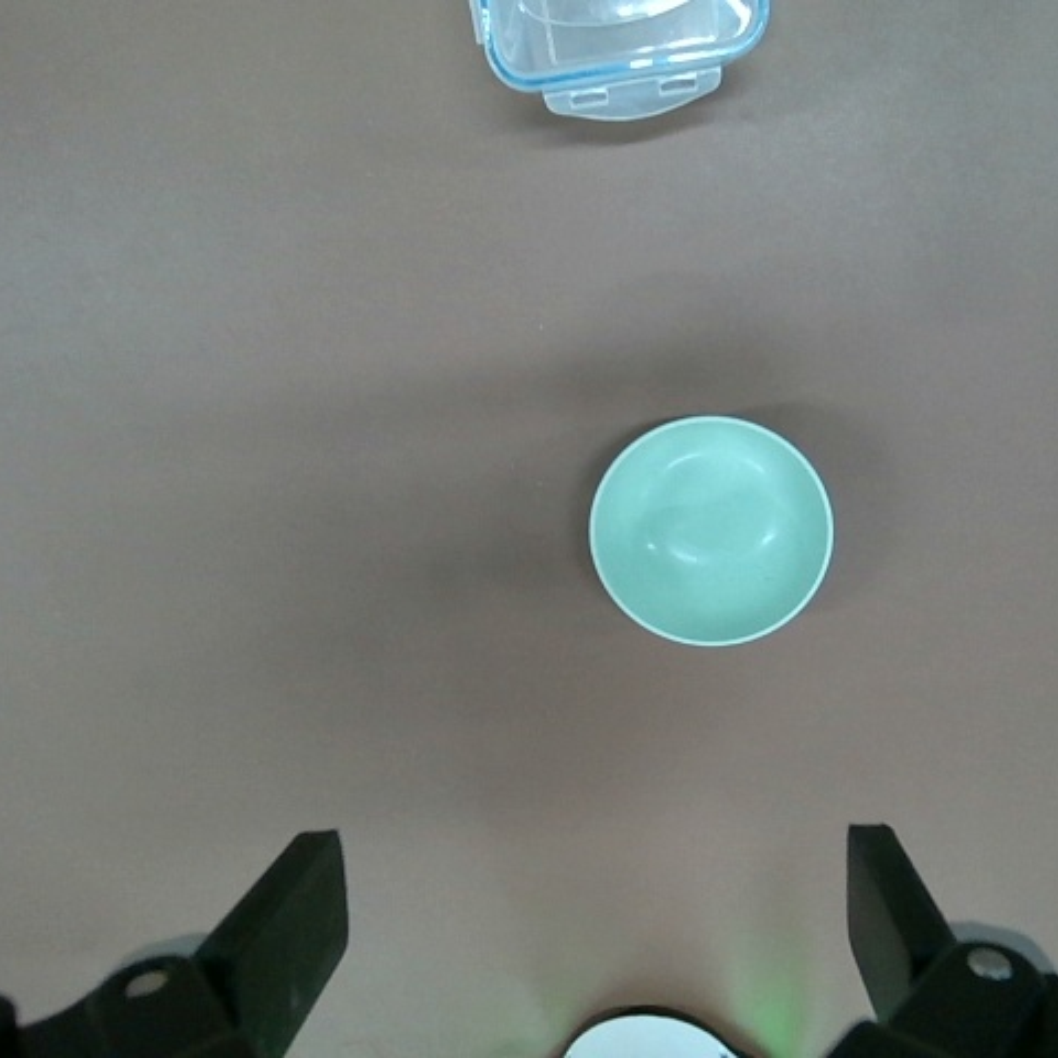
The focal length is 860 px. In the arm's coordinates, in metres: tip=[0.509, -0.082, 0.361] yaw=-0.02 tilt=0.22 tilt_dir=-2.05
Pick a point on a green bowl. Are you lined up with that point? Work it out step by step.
Green bowl: at (710, 530)
Spot straight below the gripper: (688, 450)
Offset right in the picture ≈ 0.013 m
Offset up in the picture ≈ -0.051 m
Picture right, in the arm's axes = (cos(yaw), sin(yaw)) = (cos(-0.02), sin(-0.02)) = (1.000, -0.020)
Picture up, in the arm's axes = (-sin(yaw), cos(yaw)) = (0.020, 1.000)
Move = offset right × picture right + offset up × picture up = 0.013 × (1.000, -0.020) + (-0.051) × (0.020, 1.000) = (0.012, -0.051) m
Goal = tip + move = (0.509, -0.082) + (0.012, -0.051) = (0.521, -0.133) m
Distance to move = √(0.012² + (-0.051)²) = 0.052 m
Lined up (within 0.02 m)? 0.052 ≥ 0.02, so no
